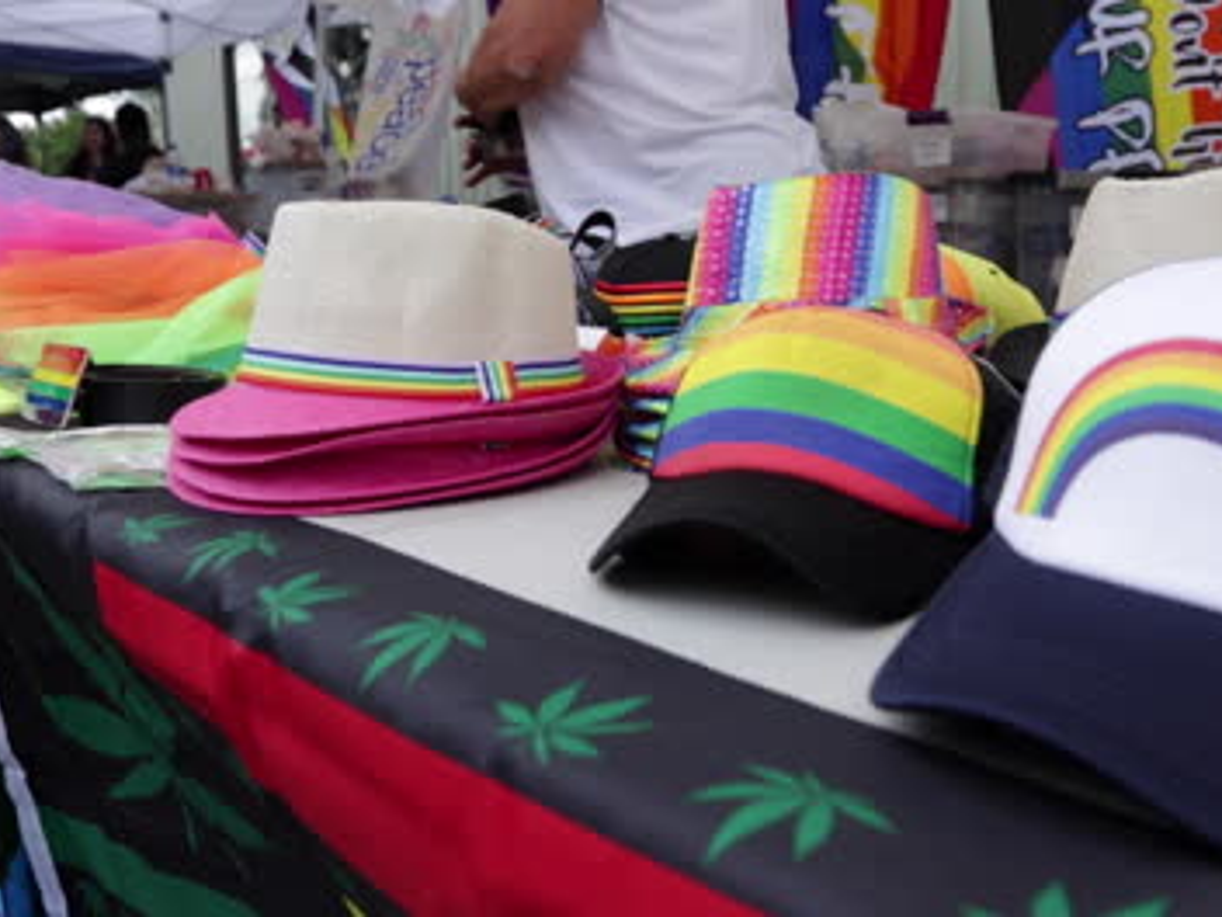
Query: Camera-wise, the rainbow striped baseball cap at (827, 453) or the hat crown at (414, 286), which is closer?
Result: The rainbow striped baseball cap.
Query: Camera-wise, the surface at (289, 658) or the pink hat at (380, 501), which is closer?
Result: The surface at (289, 658).
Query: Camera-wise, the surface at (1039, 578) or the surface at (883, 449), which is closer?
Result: The surface at (1039, 578).
